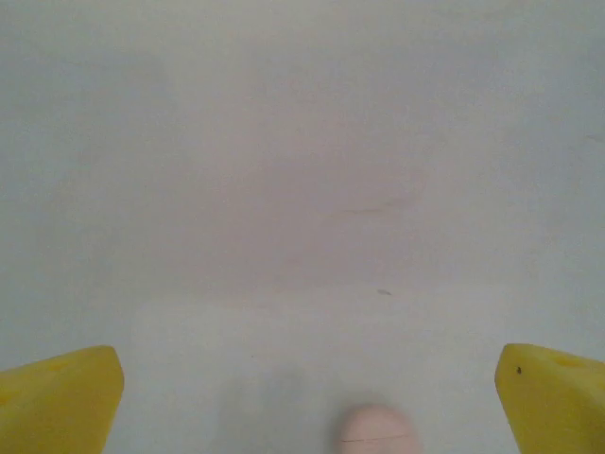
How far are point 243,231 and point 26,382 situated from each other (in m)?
0.216

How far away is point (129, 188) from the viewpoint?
29.6 cm

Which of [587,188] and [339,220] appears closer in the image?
[339,220]

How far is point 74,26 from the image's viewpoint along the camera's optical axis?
0.362 metres

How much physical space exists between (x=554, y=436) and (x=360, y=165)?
0.839 ft

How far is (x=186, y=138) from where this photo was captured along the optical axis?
0.317 m

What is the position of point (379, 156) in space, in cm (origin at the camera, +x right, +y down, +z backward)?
(6.6, -6.0, -32.0)

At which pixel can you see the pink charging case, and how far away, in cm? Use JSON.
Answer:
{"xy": [375, 432], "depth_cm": 22.1}

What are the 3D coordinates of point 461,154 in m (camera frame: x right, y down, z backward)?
(0.139, -0.063, -0.325)

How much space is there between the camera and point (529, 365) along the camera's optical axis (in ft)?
0.285

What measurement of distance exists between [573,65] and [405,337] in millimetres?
336

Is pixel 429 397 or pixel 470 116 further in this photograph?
pixel 470 116

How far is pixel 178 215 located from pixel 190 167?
4.3 centimetres

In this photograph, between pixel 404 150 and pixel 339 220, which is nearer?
pixel 339 220

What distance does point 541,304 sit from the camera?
27.7cm

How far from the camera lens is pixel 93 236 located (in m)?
0.279

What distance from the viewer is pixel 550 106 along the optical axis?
35.3cm

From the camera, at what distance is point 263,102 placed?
1.103 ft
